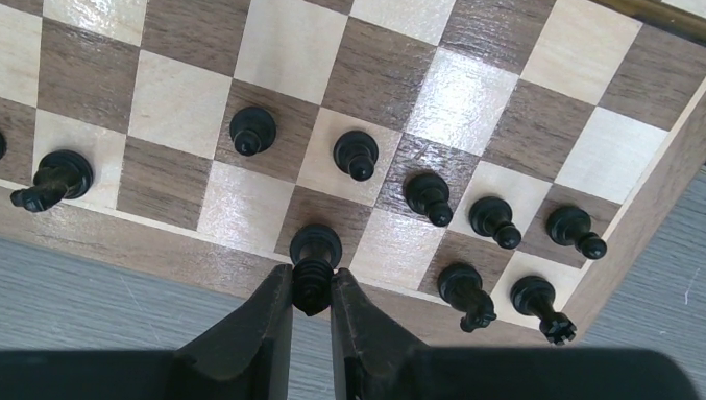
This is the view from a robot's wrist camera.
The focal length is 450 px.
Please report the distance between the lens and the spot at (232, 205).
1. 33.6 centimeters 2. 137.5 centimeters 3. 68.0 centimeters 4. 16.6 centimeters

4. 16.6 centimeters

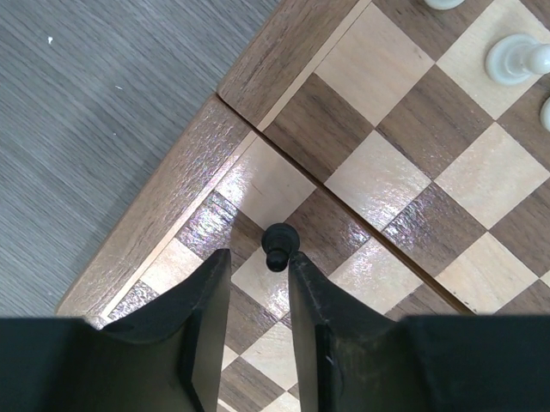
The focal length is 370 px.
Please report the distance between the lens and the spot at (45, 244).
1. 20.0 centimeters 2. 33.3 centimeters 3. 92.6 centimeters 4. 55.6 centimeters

1. 20.0 centimeters

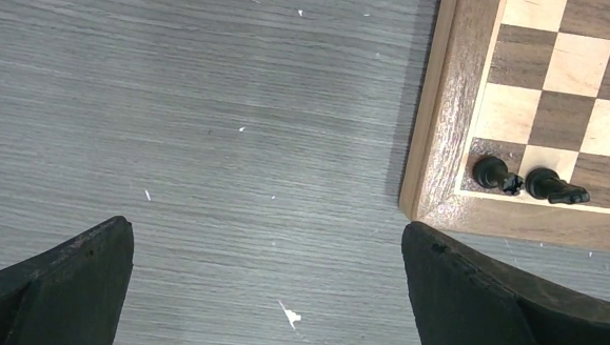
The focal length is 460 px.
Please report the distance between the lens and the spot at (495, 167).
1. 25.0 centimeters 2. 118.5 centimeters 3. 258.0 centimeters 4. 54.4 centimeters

1. 25.0 centimeters

